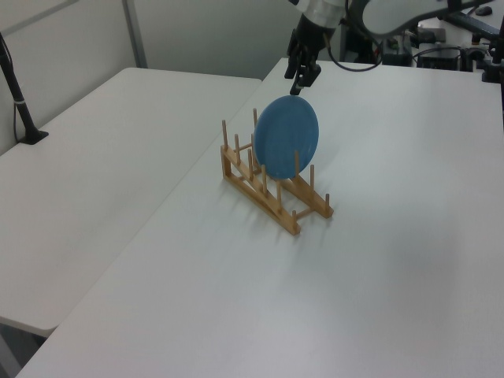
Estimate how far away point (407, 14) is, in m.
0.798
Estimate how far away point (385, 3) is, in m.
0.789
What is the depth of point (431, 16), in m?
0.803
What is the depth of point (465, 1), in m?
0.778
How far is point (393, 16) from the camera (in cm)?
79.9
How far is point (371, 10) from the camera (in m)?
0.801
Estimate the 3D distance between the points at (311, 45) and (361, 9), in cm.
17.3
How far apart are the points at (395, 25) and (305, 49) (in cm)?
23.1
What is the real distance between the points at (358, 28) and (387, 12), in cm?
6.8
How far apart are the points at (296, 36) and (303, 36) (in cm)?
2.2
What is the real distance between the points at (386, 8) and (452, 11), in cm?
11.0
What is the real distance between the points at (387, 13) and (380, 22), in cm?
1.8
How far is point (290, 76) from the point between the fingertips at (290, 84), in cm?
2.7
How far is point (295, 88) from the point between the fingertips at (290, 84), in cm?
4.4
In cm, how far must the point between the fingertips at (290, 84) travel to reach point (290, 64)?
4.5
